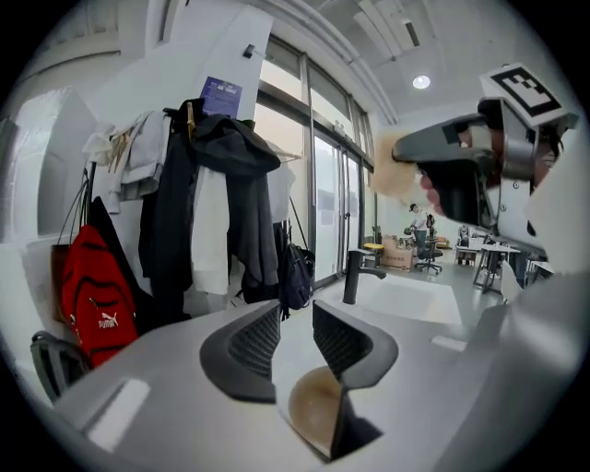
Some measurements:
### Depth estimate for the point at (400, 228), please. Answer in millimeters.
It's roughly 3366 mm from the lens.

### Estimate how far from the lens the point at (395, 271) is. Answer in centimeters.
About 272.3 cm.

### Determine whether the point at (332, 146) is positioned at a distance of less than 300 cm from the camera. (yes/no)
yes

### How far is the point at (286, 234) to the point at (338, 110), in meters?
Approximately 3.196 m.

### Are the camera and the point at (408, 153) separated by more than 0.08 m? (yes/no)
yes

